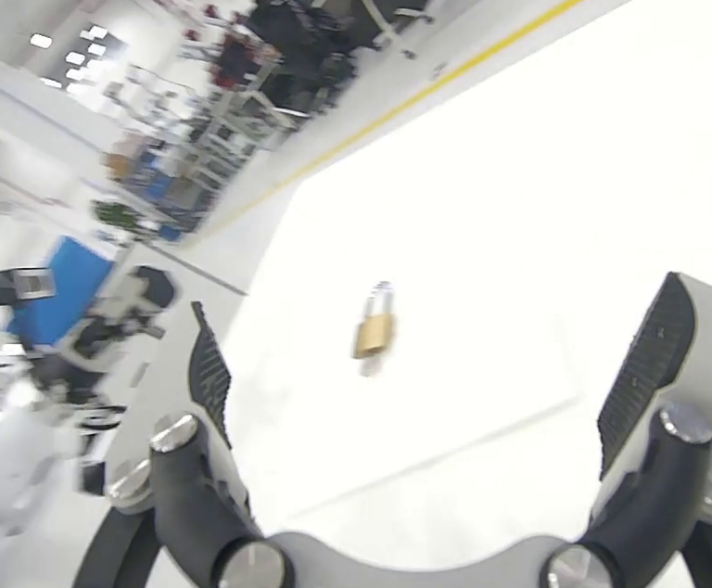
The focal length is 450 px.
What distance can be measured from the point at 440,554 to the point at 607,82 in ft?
1.104

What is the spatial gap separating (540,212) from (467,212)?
8.1cm

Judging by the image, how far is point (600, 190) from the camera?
26.4 centimetres

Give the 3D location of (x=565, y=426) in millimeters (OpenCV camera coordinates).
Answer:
(107, 67, 221)

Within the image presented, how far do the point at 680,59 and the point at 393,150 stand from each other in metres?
0.349

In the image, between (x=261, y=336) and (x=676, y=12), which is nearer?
(x=676, y=12)

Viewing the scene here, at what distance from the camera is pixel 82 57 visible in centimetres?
523.3

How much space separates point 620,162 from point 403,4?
10.199ft

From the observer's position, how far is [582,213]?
0.882ft

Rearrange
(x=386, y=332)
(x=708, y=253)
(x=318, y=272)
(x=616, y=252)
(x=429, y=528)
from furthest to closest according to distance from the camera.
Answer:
1. (x=318, y=272)
2. (x=386, y=332)
3. (x=429, y=528)
4. (x=616, y=252)
5. (x=708, y=253)

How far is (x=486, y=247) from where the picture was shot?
13.09 inches

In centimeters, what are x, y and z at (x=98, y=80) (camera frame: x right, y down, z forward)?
(-312.4, -260.0, 532.6)

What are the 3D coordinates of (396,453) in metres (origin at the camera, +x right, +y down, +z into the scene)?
(0.028, 0.111, 0.317)

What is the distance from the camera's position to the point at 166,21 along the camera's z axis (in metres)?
5.520

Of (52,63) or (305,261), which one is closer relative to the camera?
(305,261)

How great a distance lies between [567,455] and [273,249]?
66.0 cm

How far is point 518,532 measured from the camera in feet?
0.719

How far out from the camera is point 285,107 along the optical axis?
4475 mm

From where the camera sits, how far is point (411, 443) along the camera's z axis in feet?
1.014

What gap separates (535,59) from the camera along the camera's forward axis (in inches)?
15.33

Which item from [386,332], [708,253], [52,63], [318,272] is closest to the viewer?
[708,253]

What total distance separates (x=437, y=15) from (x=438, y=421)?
3386 millimetres

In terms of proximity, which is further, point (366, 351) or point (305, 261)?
point (305, 261)
